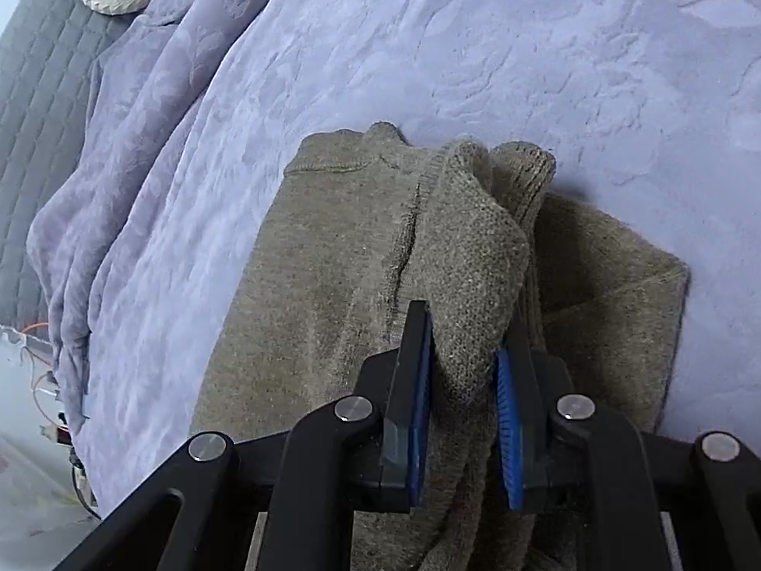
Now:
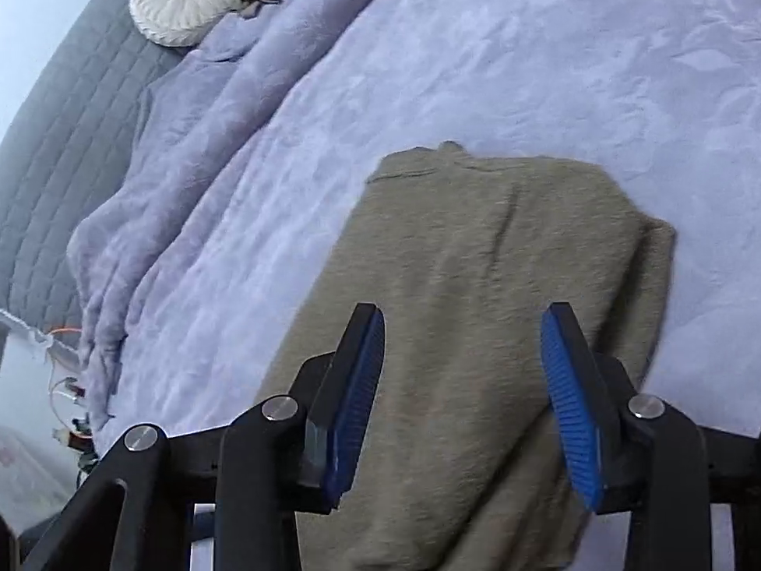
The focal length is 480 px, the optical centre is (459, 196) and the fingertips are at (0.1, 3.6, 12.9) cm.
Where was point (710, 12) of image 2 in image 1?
out of view
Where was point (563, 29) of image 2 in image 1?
out of view
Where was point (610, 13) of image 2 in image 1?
out of view
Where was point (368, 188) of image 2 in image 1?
[285, 182]
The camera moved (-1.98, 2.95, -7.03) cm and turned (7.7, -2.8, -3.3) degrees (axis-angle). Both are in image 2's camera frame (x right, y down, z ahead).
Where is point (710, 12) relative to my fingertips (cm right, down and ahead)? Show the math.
In image 1: out of view, so can't triangulate
Depth by eye ≈ 22.6 cm
Right of the camera ≈ 14.0 cm
Down from the camera ≈ -10.3 cm
From the fingertips = (right, down, depth) − fingertips = (14.0, -10.3, 22.6) − (0.1, 3.6, 12.9) = (13.9, -13.9, 9.7) cm
Would closing now pinch that exact spot? no
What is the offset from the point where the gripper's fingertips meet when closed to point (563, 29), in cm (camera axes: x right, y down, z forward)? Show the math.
In image 1: out of view, so can't triangulate
Depth by eye ≈ 29.5 cm
Right of the camera ≈ 6.8 cm
Down from the camera ≈ -10.9 cm
From the fingertips = (right, down, depth) − fingertips = (6.8, -10.9, 29.5) − (0.1, 3.6, 12.9) = (6.7, -14.5, 16.6) cm
Would closing now pinch that exact spot? no
